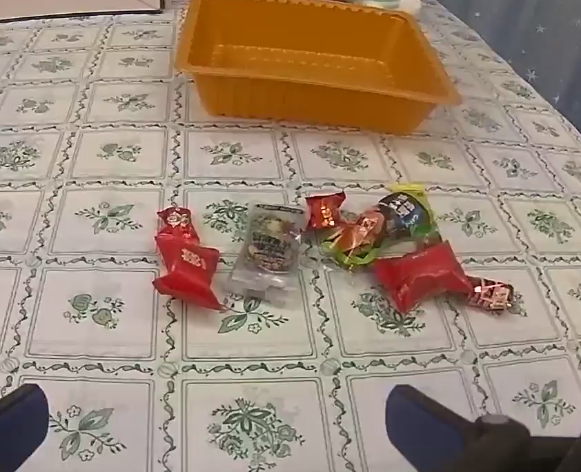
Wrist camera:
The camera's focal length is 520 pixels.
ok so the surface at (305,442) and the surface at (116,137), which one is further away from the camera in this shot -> the surface at (116,137)
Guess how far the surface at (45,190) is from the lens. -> around 38.9cm
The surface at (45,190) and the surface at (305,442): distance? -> around 28.6cm
